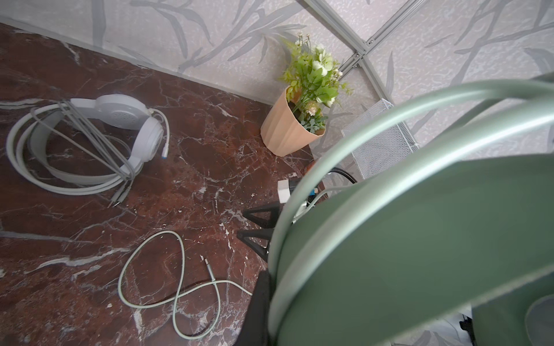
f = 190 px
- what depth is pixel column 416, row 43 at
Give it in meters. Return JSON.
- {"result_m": 0.688}
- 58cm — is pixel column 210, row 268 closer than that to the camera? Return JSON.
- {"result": true}
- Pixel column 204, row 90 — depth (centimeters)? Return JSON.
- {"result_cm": 67.3}
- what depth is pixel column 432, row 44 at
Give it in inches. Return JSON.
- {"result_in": 25.9}
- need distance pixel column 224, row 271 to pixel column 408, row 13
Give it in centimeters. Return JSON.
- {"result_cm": 98.4}
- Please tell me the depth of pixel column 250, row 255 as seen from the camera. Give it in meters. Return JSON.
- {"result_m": 0.527}
